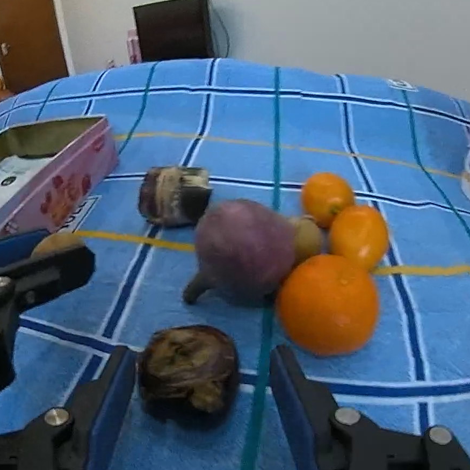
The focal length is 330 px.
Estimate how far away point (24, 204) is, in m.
0.193
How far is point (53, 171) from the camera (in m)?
0.215
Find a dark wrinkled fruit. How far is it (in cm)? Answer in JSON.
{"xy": [188, 368], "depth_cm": 11.0}
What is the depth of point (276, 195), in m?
0.235
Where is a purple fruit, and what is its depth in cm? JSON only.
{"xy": [244, 247], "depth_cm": 14.0}
